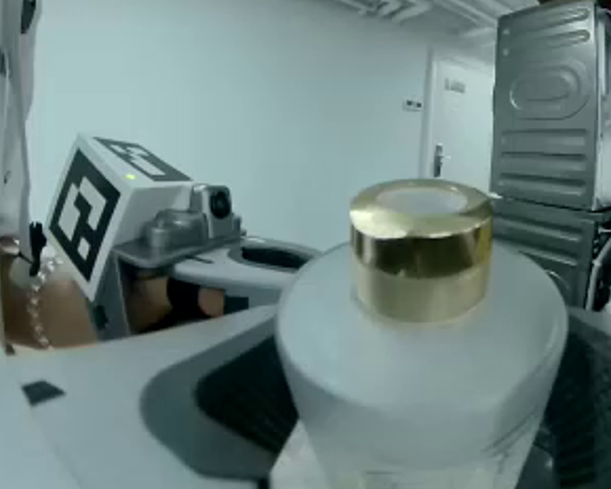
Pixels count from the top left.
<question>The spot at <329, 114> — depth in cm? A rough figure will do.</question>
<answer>234 cm</answer>
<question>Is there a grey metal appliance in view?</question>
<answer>yes</answer>
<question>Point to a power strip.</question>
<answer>I don't see any power strip in this image.</answer>
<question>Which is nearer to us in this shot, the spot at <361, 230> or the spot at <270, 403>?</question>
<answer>the spot at <361, 230></answer>
